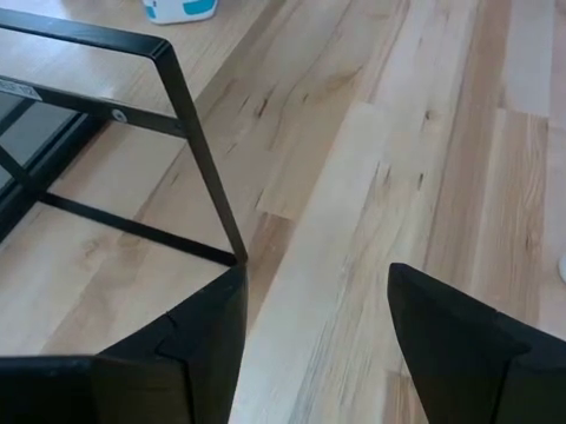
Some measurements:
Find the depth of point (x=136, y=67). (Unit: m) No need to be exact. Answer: 0.19
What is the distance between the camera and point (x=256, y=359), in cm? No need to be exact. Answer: 25
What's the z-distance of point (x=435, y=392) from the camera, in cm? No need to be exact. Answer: 8
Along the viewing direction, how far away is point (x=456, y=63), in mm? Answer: 396
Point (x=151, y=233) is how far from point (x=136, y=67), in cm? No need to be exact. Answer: 16
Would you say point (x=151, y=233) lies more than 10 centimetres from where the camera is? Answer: Yes.
